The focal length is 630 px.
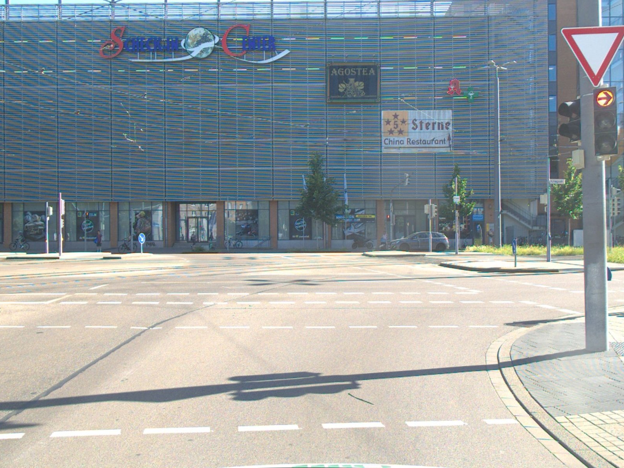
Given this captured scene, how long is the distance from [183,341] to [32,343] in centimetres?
196

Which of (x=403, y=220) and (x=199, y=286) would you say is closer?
(x=199, y=286)

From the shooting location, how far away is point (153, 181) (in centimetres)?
6270

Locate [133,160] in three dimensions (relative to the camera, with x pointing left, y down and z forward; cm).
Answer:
(1780, -702, 6259)

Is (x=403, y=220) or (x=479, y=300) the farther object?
(x=403, y=220)

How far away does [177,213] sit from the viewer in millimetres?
65378

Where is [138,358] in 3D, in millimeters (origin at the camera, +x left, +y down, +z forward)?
(2057, 1403, 7447)

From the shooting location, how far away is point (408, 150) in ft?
205

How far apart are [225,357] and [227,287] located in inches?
336

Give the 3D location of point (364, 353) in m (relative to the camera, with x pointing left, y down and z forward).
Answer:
(-0.67, 1.46, 8.08)

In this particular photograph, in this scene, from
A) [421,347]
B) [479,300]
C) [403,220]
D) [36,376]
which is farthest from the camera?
[403,220]

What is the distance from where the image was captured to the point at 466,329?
1015 centimetres

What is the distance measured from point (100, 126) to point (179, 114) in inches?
317

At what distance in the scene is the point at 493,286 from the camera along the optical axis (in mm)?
16745

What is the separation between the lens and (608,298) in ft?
47.0

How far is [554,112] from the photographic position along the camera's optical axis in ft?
224

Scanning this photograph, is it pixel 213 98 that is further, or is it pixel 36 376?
pixel 213 98

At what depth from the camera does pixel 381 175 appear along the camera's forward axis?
6247cm

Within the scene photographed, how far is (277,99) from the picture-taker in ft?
205

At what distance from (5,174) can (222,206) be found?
870 inches

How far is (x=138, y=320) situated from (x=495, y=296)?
27.7ft

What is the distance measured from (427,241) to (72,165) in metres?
37.4

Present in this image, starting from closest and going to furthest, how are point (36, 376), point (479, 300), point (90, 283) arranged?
point (36, 376)
point (479, 300)
point (90, 283)
